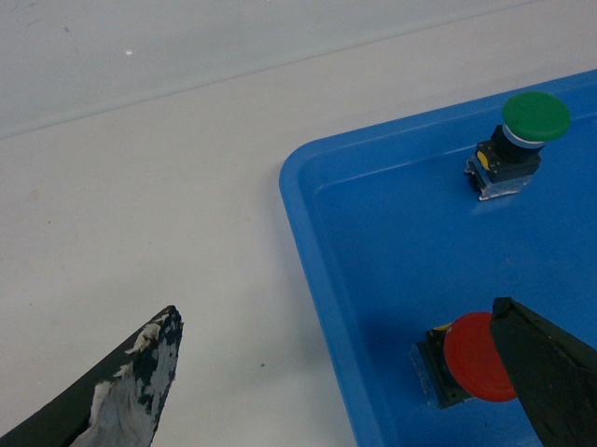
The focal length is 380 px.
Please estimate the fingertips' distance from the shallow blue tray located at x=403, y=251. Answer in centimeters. About 18.2cm.
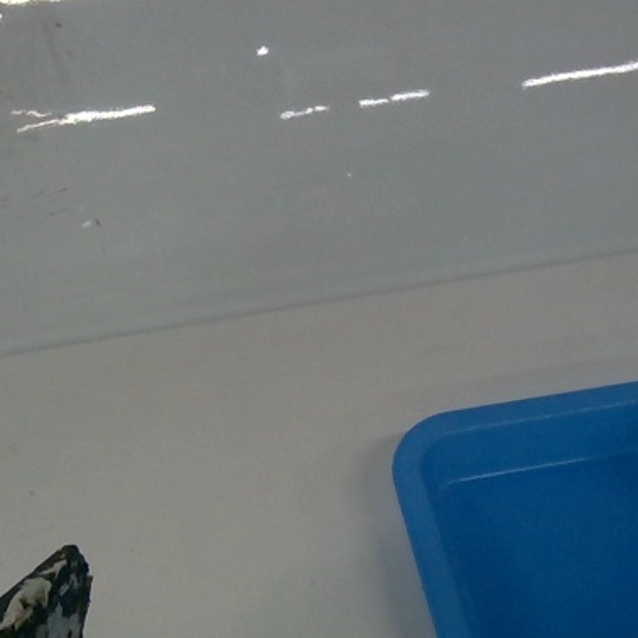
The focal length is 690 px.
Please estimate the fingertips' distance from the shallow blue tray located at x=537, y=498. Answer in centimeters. About 26.3cm.
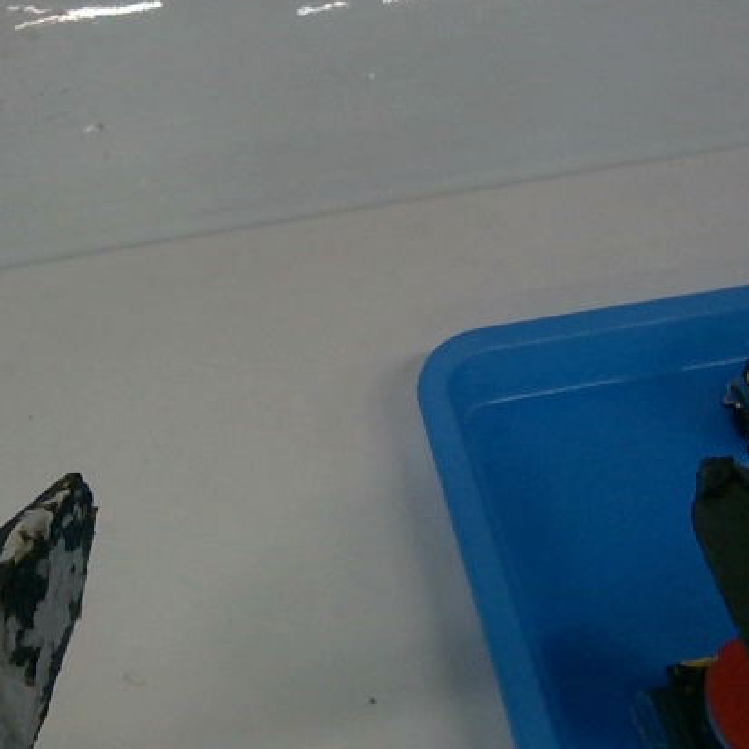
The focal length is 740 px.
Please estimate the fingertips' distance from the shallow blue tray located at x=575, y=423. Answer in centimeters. About 26.4cm.
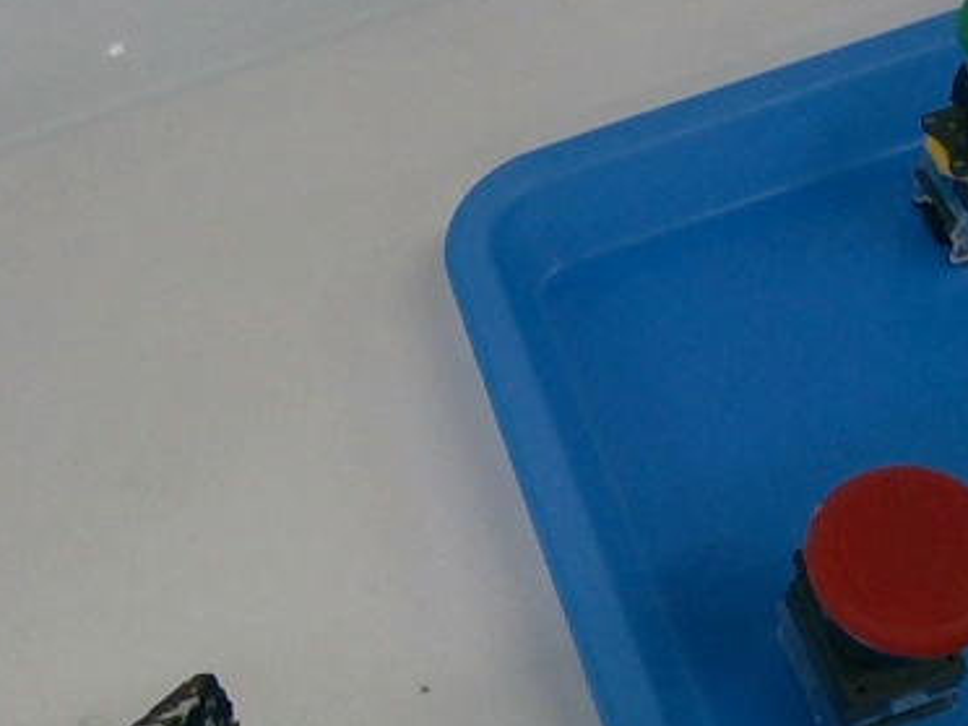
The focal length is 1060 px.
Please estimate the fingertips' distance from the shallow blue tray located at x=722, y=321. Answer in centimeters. About 23.3cm.
